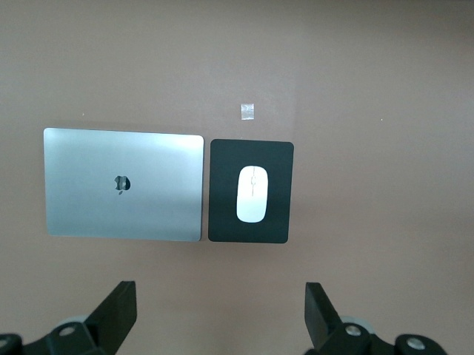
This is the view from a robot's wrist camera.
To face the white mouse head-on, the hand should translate 3.6 centimeters right and 1.0 centimeters up.
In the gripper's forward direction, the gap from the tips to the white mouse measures 40.9 centimeters.
